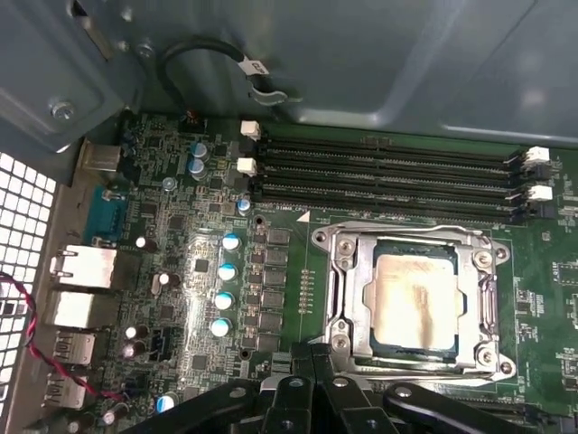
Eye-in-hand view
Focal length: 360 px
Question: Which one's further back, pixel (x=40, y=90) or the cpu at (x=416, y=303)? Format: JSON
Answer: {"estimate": "cpu at (x=416, y=303)"}

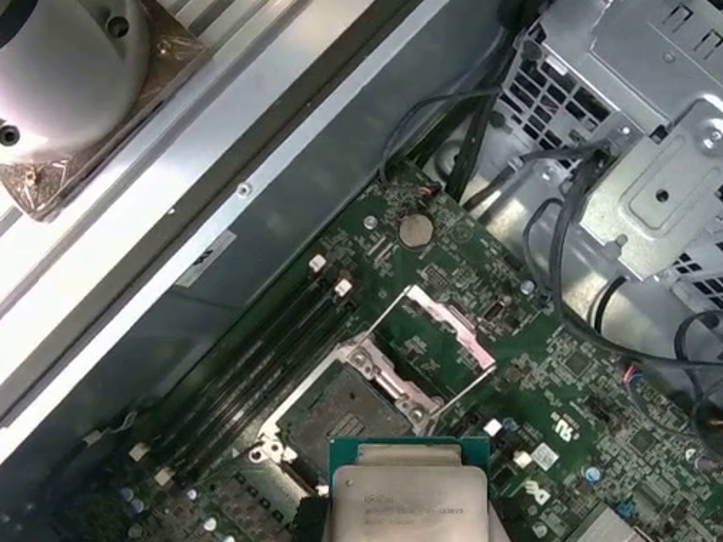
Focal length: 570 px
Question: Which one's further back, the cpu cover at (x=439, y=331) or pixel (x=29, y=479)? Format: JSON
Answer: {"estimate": "cpu cover at (x=439, y=331)"}

